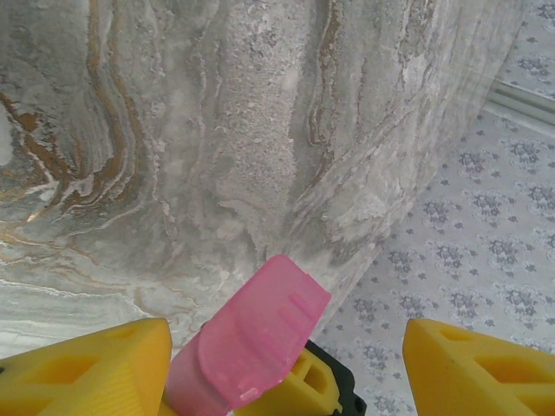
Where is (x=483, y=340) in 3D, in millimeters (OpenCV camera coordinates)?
(46, 30, 77)

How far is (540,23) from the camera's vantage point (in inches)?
18.55

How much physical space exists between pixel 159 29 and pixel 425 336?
0.394ft

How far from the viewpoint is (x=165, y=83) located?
0.401 feet

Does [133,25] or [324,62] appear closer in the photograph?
[133,25]

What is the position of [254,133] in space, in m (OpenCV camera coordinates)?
(-0.014, -0.039, 0.174)

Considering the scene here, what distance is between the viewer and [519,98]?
608 millimetres

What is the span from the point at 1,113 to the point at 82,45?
2.9cm

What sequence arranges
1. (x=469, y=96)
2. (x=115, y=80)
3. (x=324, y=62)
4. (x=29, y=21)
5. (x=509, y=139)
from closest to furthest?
(x=29, y=21), (x=115, y=80), (x=324, y=62), (x=469, y=96), (x=509, y=139)

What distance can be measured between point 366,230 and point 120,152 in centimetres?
37.3

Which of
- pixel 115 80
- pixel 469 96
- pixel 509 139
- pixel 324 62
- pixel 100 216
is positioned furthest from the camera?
pixel 509 139

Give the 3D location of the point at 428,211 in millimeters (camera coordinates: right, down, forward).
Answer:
(276, 6, 636)

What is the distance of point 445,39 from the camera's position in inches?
11.51

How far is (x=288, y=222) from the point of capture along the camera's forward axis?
0.861 feet

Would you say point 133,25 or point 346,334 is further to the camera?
point 346,334

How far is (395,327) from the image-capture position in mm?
612

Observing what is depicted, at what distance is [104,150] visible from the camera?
4.69 inches

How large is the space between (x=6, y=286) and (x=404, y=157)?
38.0cm

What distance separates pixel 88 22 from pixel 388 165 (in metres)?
0.324

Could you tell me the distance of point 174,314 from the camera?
21.4 cm

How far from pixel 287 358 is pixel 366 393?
0.607 meters

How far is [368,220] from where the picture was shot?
429 mm

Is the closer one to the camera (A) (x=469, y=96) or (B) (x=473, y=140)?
(A) (x=469, y=96)
